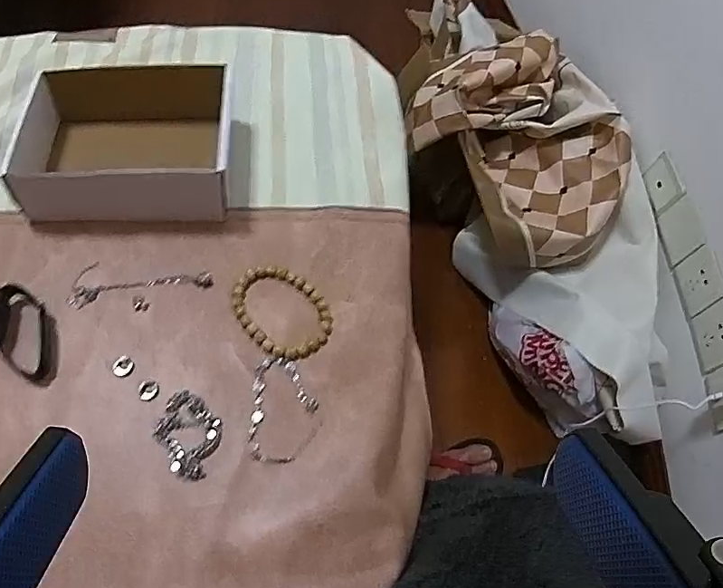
nearer to lens (the striped woven cloth located at (317, 129) / the box located at (118, 192)): box
depth of the table located at (109, 527) (inches): 13.2
the spot at pixel (419, 480) distance to camera (inches): 16.4
